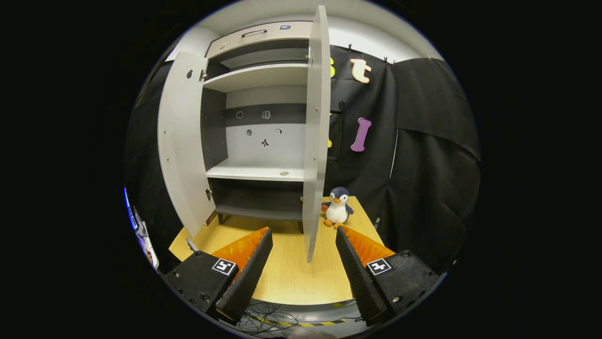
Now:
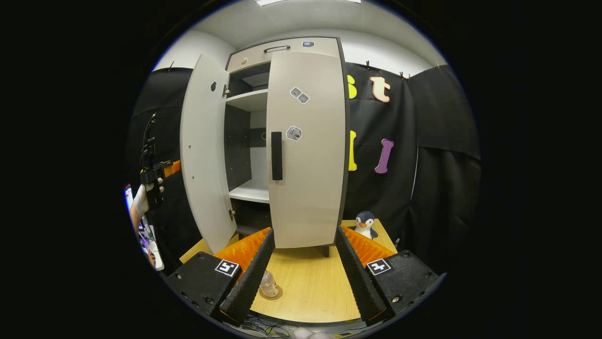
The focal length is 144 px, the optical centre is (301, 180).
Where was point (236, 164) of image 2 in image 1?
[212, 144]
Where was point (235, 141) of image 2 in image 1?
[211, 121]
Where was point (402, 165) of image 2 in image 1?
[380, 144]
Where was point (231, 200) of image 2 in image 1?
[208, 180]
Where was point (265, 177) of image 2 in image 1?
[242, 155]
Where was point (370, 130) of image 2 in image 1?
[347, 108]
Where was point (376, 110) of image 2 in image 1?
[355, 90]
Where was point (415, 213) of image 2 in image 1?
[394, 193]
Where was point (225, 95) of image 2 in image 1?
[202, 79]
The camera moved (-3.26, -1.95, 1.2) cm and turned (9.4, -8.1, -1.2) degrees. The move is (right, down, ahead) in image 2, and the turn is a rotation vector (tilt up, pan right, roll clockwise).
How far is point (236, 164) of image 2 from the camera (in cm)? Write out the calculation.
Match in image 1: (212, 144)
Lens distortion: too large to triangulate
Depth ≈ 63.2 cm
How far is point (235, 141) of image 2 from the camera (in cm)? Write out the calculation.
Match in image 1: (211, 121)
Lens distortion: too large to triangulate
Depth ≈ 59.2 cm
